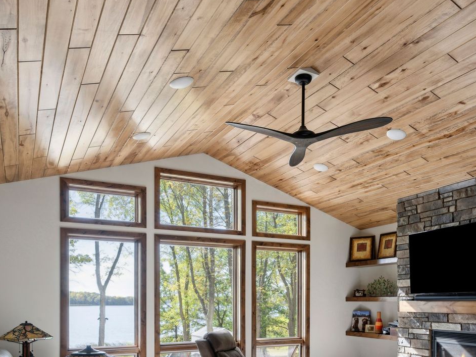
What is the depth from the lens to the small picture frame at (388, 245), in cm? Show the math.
Edges: (386, 232), (386, 258)
True size across the line of sight ≈ 37.8 cm
Size in the image = 258 − 232 = 26 px
Focal length ≈ 530 px
Distance = focal length × true size ÷ size in the image = 530 × 37.8 ÷ 26 = 770.5 cm
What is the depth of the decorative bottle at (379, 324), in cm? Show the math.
Edges: (379, 311), (378, 334)
True size across the line of sight ≈ 33.4 cm
Size in the image = √((379 − 378)² + (334 − 311)²) = 23 px
Distance = focal length × true size ÷ size in the image = 530 × 33.4 ÷ 23 = 769.7 cm
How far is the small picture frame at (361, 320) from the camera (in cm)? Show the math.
Edges: (361, 309), (361, 331)
True size across the line of sight ≈ 34.0 cm
Size in the image = 331 − 309 = 22 px
Distance = focal length × true size ÷ size in the image = 530 × 34.0 ÷ 22 = 819.1 cm
